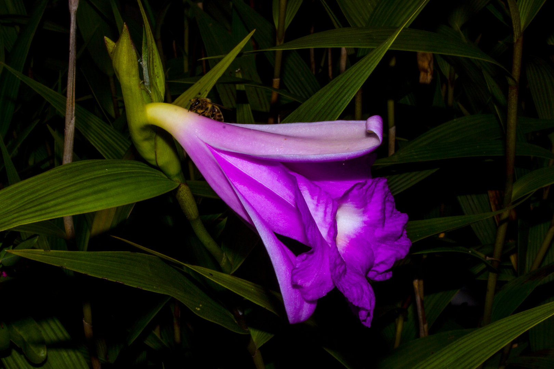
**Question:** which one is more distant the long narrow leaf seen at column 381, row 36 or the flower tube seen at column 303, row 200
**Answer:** The long narrow leaf

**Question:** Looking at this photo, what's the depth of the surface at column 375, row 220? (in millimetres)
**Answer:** 160 mm

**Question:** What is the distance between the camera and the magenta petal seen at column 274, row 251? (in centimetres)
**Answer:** 14.8 cm

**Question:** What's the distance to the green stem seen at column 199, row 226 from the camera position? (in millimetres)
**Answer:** 179 mm

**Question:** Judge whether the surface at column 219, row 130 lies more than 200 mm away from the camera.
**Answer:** No

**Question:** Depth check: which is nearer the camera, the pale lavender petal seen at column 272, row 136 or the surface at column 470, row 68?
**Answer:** The pale lavender petal seen at column 272, row 136

